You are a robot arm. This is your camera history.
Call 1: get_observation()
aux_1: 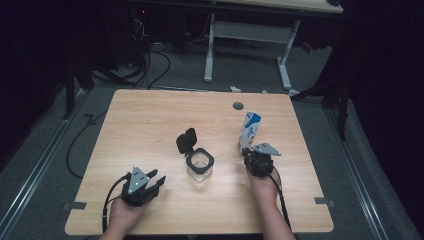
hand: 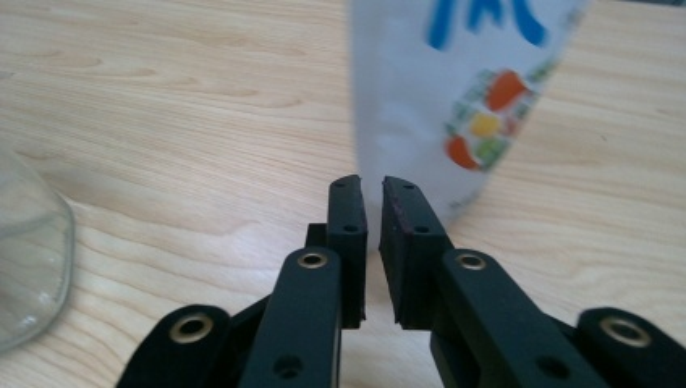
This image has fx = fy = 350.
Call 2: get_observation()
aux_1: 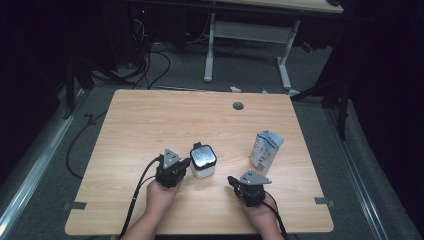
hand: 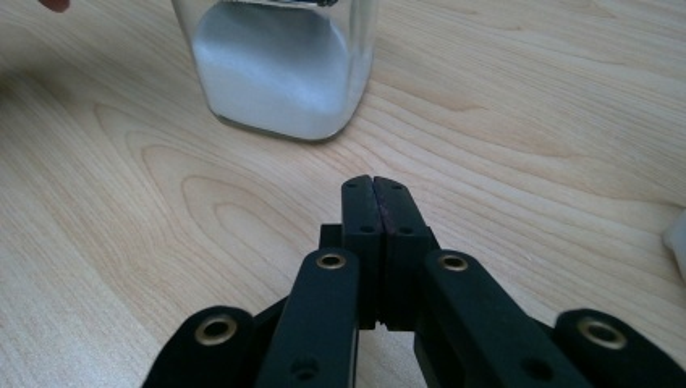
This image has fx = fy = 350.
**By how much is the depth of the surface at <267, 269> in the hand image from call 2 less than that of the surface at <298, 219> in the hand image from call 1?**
4.4 cm

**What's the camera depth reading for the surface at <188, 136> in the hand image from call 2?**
about 16.4 cm

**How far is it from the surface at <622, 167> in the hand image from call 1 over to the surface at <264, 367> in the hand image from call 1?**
about 21.8 cm

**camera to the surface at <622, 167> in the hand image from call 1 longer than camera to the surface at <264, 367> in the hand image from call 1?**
yes

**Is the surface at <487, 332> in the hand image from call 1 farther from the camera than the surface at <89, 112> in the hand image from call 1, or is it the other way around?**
the surface at <89, 112> in the hand image from call 1

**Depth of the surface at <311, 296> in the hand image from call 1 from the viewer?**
about 6.3 cm

